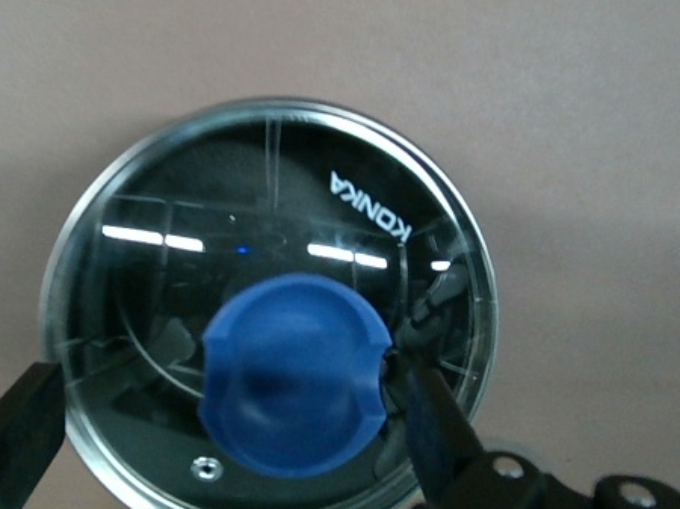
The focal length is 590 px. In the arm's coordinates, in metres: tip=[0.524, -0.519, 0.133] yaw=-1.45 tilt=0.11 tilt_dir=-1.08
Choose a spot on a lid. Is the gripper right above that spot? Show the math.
Lid: at (254, 192)
Where the gripper would land: (235, 390)
Gap right in the picture ≈ 0.010 m
Gap up in the picture ≈ 0.055 m
Picture right, in the arm's axes = (cos(yaw), sin(yaw)) = (cos(-1.45), sin(-1.45)) = (0.121, -0.993)
Picture up, in the arm's axes = (-sin(yaw), cos(yaw)) = (0.993, 0.121)
Move = gap right × picture right + gap up × picture up = 0.010 × (0.121, -0.993) + 0.055 × (0.993, 0.121) = (0.056, -0.003) m
Target = tip + move = (0.524, -0.519) + (0.056, -0.003) = (0.580, -0.522) m
Distance to move = √(0.056² + (-0.003)²) = 0.056 m
Lined up (within 0.02 m)? 0.056 ≥ 0.02, so no
